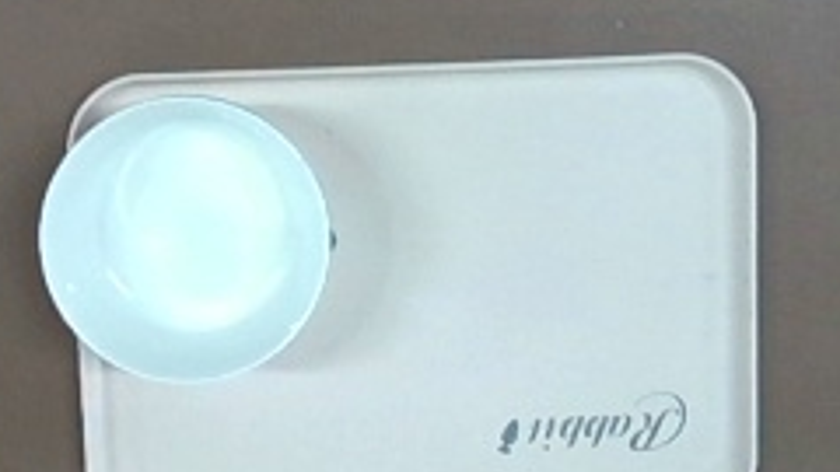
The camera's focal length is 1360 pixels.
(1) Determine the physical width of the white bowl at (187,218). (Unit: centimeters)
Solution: 12.0
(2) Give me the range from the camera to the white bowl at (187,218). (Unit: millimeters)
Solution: 594
